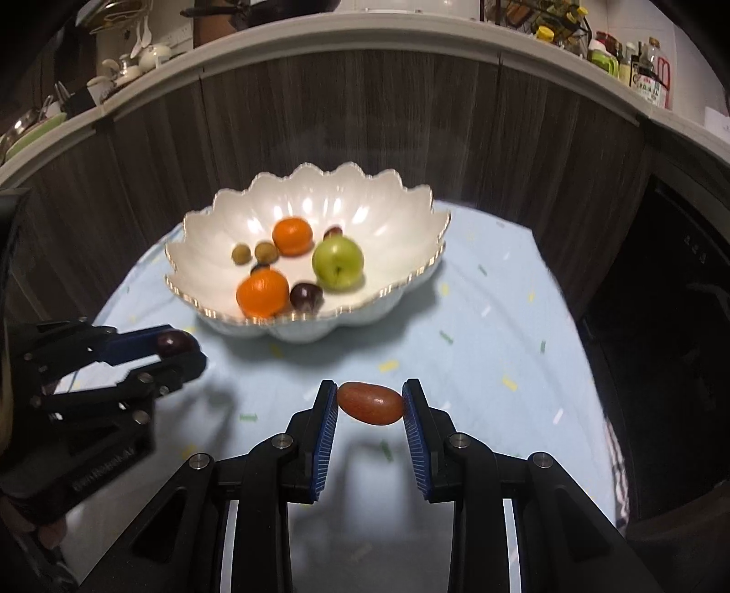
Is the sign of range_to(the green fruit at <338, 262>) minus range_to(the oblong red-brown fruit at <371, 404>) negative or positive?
Positive.
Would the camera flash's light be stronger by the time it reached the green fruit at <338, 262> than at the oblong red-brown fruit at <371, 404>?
No.
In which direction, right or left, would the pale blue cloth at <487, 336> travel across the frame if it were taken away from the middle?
Right.
